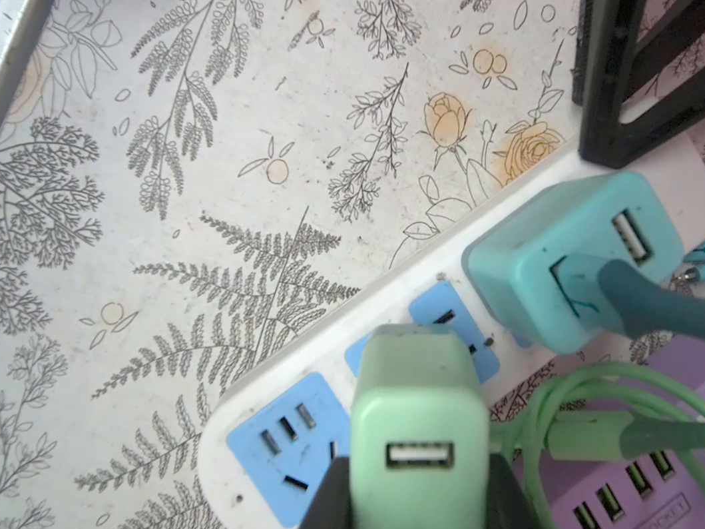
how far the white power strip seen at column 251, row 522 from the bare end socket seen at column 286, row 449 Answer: Just about 24 millimeters.
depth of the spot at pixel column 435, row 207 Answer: About 169 millimeters from the camera.
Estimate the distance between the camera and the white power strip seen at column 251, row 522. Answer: Roughly 149 millimeters from the viewpoint.
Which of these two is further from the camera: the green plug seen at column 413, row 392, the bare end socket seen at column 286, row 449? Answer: It's the bare end socket.
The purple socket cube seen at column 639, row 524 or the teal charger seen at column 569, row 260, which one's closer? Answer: The teal charger is the nearer one.
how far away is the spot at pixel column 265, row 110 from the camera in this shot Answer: 168 millimeters from the camera.
